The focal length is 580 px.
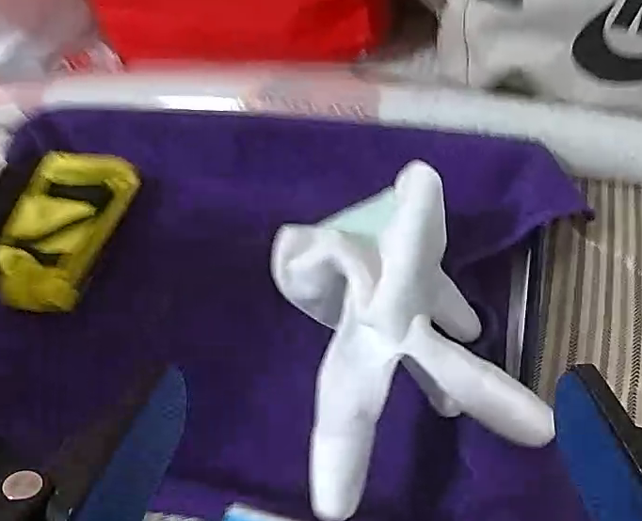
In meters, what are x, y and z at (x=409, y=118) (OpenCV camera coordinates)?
(0.047, -0.077, 0.302)

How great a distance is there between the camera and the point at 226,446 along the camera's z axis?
0.799ft

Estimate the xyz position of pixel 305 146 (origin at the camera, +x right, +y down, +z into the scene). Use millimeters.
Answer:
(-9, -63, 316)

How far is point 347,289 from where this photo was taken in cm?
23.1

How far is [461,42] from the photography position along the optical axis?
318 mm

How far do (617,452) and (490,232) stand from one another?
19.4 cm

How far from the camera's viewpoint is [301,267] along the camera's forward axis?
0.23 metres

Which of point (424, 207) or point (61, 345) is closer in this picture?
point (424, 207)

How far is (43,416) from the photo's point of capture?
25.2cm

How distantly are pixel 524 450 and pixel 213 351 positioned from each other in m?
0.15

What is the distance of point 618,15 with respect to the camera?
0.26 metres

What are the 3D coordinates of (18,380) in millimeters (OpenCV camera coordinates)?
(-159, 64, 270)

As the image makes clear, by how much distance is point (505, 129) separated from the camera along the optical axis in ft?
0.94

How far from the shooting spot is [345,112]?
312mm

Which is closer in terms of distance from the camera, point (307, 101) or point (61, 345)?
point (61, 345)

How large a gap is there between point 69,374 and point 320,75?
225 millimetres

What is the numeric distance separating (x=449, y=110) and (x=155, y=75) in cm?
19.9

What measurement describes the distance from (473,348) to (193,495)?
132 mm

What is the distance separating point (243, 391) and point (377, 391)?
0.08 meters

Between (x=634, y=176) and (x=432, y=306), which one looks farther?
(x=634, y=176)

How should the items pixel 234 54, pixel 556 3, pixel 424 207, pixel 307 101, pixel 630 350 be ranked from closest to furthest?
1. pixel 424 207
2. pixel 630 350
3. pixel 556 3
4. pixel 307 101
5. pixel 234 54

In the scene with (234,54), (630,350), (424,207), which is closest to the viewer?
(424,207)

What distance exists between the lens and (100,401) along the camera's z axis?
264 mm
